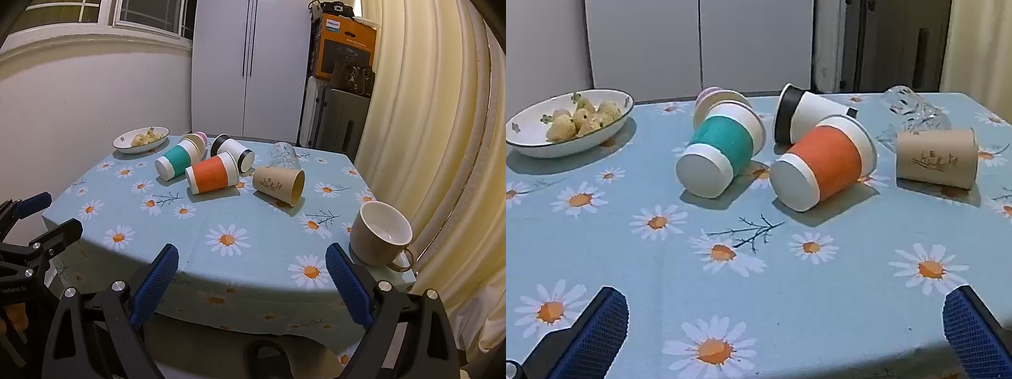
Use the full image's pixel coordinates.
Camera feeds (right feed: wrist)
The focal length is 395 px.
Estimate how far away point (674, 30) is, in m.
1.562
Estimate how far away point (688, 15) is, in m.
1.543
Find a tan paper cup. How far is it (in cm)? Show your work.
Pixel: (935, 158)
Edge pixels: (936, 129), (936, 185)
Apparent size = 185 - 129 = 56 px
True size ~ 5.9 cm
Distance from the camera = focal length * true size / apparent size = 395 * 5.9 / 56 = 41.6 cm
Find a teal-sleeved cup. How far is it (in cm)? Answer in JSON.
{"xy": [716, 154], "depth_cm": 36.8}
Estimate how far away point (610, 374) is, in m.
0.213
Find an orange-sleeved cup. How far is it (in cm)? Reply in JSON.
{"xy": [824, 164], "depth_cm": 35.9}
